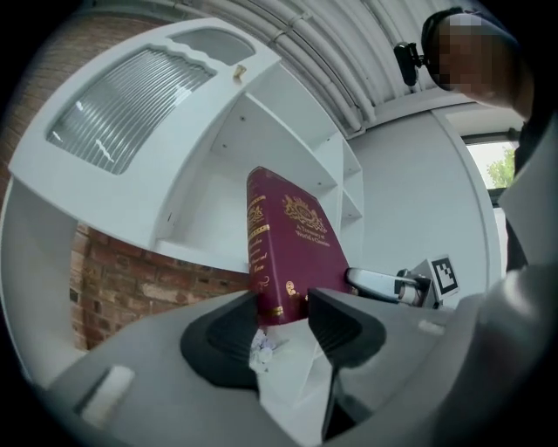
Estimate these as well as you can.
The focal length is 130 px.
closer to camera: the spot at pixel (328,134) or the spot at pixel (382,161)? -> spot at pixel (328,134)
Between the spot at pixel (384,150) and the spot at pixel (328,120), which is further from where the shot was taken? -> spot at pixel (384,150)
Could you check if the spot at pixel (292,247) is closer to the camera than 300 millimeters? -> yes
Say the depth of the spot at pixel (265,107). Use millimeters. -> 233
